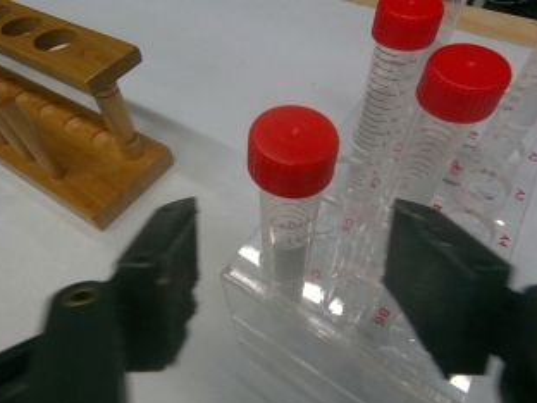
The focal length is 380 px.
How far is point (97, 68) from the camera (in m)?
0.180
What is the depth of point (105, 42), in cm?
19.4
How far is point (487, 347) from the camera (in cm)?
6.8
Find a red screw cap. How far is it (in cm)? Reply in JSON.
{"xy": [407, 21], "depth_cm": 11.5}
